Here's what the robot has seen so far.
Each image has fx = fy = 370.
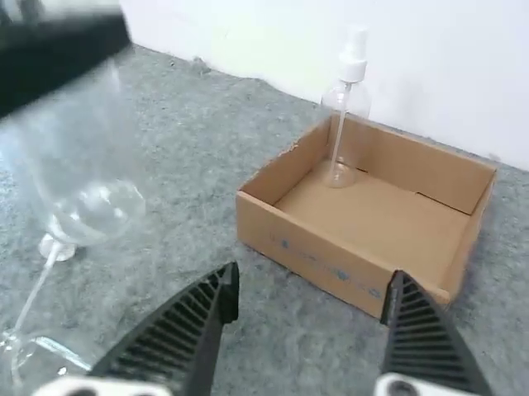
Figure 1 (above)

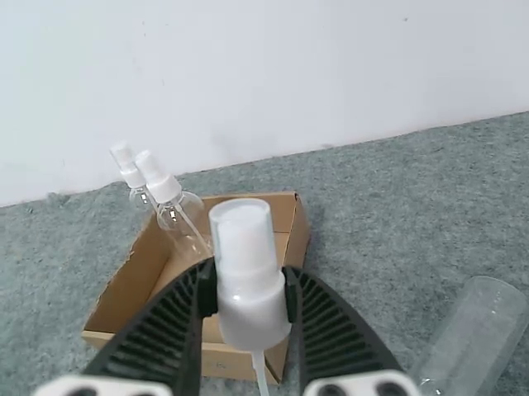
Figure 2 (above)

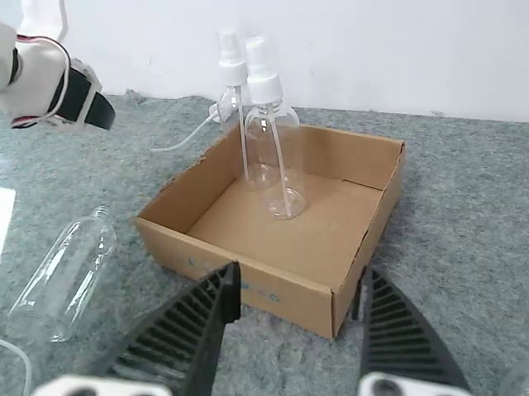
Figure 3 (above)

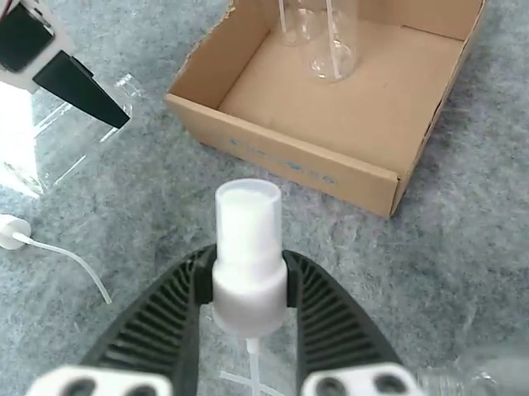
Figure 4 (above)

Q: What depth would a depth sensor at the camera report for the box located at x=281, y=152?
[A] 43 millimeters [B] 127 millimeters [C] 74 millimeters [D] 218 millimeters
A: [D] 218 millimeters
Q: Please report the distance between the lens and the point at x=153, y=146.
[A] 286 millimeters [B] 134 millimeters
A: [A] 286 millimeters
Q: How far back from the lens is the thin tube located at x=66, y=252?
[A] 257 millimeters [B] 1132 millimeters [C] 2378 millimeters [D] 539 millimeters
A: [A] 257 millimeters
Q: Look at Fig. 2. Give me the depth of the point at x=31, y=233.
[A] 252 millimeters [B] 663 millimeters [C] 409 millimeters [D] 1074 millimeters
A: [B] 663 millimeters
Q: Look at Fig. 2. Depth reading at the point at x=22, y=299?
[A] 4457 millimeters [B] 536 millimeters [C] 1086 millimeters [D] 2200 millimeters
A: [B] 536 millimeters
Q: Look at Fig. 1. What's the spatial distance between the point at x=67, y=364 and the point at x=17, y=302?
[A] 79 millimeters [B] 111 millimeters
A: [A] 79 millimeters
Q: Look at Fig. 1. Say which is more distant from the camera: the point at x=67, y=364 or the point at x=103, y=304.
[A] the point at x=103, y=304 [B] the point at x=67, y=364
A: [A] the point at x=103, y=304
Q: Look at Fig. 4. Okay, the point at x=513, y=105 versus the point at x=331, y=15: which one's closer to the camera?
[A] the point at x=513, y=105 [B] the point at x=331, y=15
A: [A] the point at x=513, y=105
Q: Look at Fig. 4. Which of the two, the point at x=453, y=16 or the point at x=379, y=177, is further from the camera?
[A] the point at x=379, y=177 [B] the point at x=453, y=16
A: [B] the point at x=453, y=16
